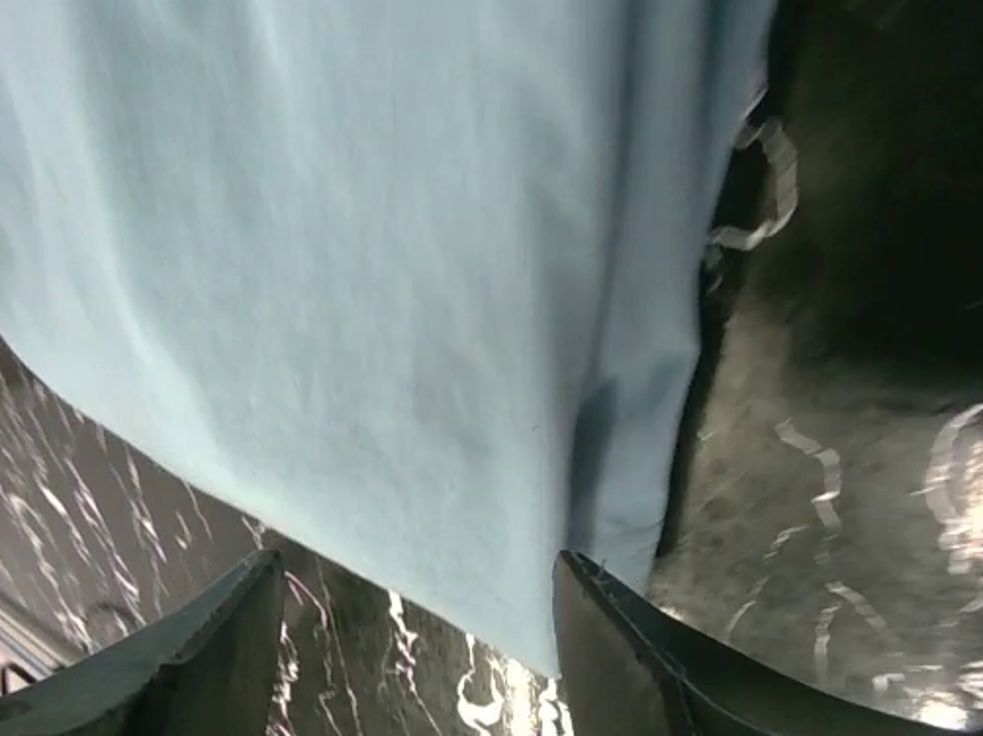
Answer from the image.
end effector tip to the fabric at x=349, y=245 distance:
8 centimetres.
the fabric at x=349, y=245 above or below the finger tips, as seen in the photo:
Above.
